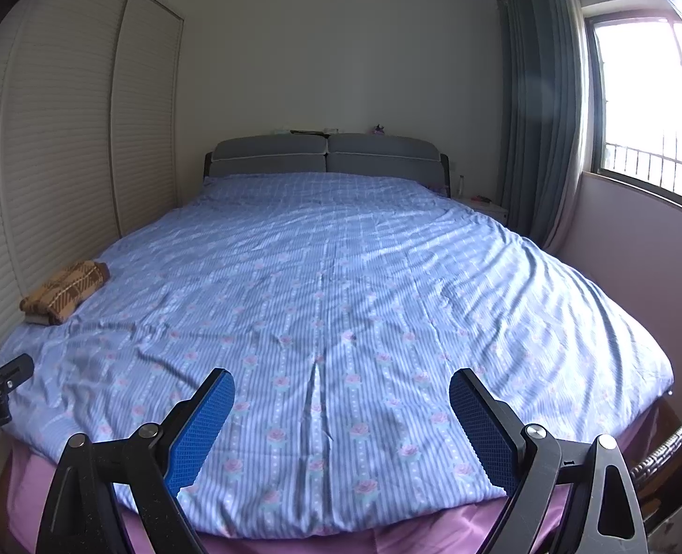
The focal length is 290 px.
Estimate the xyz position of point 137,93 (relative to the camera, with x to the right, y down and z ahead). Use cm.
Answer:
(-145.8, -133.4, 136.7)

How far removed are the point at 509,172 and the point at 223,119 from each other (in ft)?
8.148

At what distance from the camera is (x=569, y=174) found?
1.348m

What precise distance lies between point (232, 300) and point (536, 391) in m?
0.620

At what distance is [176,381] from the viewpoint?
1.262ft

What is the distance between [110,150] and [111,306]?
1.433 meters

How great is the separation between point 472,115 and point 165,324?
2.781m

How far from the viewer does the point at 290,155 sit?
6.606 feet

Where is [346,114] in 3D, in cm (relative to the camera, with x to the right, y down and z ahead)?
(4.6, -136.7, 216.6)

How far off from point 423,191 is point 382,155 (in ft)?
1.725

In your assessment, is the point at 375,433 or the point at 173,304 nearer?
the point at 375,433

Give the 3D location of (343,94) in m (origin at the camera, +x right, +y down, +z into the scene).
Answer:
(0.019, -1.542, 2.096)

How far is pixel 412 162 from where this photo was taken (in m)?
2.069

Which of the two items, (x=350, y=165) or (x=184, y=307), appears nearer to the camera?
(x=184, y=307)

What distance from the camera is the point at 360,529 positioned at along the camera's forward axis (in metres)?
0.206

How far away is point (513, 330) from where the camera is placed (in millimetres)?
528

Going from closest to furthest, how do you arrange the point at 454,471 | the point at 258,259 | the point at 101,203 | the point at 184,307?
the point at 454,471
the point at 184,307
the point at 258,259
the point at 101,203

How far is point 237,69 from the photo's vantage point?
1912 mm

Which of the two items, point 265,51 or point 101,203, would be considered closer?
point 101,203

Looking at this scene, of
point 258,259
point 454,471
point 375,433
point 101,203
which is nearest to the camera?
point 454,471

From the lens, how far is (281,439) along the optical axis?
0.310 m

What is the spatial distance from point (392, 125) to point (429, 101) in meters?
0.428

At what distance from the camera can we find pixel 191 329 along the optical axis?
0.496 metres
